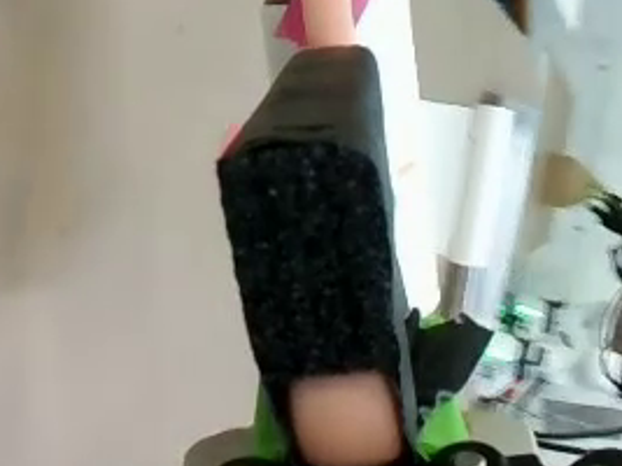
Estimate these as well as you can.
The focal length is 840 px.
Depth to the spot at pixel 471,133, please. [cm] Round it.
54 centimeters
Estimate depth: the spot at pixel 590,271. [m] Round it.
3.81 meters
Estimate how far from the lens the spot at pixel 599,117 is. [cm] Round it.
385 centimeters
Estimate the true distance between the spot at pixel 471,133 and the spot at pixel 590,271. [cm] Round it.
349 centimeters
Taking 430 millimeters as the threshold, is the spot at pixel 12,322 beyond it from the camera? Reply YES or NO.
NO
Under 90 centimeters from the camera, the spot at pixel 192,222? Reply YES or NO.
YES
